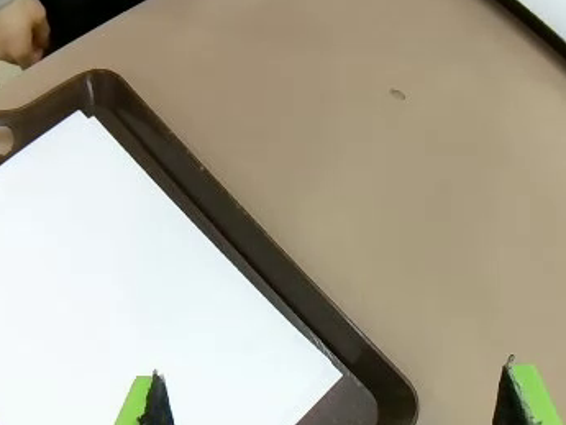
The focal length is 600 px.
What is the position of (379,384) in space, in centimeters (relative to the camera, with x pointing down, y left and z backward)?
(12.7, -7.0, -42.1)

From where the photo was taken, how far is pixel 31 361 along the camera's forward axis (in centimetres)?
39.4

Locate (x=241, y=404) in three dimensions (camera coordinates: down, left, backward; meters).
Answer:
(0.137, 0.030, -0.409)

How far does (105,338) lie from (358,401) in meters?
0.191

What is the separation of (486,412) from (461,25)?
0.419 metres

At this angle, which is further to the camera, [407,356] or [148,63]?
[148,63]

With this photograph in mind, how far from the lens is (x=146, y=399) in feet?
0.407

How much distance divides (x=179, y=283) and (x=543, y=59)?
48.3 cm

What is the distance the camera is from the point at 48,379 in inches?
15.39

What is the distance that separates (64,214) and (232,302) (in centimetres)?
14.9

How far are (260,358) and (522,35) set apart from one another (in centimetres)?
48.4

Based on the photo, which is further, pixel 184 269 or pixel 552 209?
pixel 552 209

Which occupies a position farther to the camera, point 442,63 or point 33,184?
point 442,63

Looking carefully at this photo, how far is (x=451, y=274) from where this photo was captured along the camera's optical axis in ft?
1.601

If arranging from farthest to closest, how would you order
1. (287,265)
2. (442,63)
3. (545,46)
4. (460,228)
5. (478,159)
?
1. (545,46)
2. (442,63)
3. (478,159)
4. (460,228)
5. (287,265)

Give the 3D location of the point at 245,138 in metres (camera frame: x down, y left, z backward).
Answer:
(-0.064, 0.033, -0.511)

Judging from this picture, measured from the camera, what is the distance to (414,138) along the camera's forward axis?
54.3cm

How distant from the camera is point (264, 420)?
1.334 feet

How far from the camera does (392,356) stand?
1.473 feet

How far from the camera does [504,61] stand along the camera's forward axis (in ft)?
2.011

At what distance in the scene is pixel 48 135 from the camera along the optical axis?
47.3cm

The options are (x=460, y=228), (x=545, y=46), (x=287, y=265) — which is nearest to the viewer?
(x=287, y=265)

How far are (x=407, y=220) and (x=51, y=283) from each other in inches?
11.67
